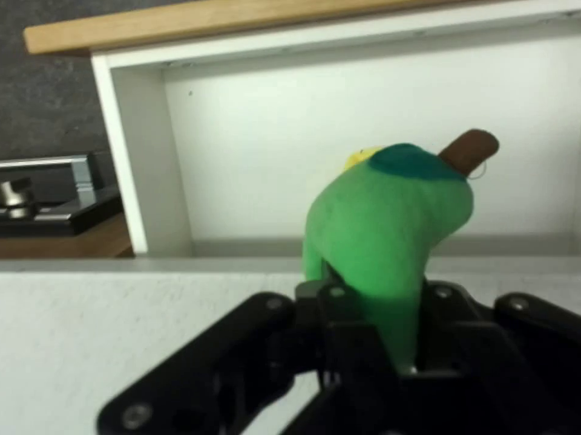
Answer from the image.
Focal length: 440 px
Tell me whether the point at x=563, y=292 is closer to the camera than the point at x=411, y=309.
no
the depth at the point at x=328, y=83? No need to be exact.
approximately 40 centimetres
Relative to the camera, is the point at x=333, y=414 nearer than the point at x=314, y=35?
yes
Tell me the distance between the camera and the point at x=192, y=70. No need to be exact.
approximately 42 centimetres
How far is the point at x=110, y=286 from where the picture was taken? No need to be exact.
approximately 33 centimetres
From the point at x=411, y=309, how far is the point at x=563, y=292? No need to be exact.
approximately 18 centimetres
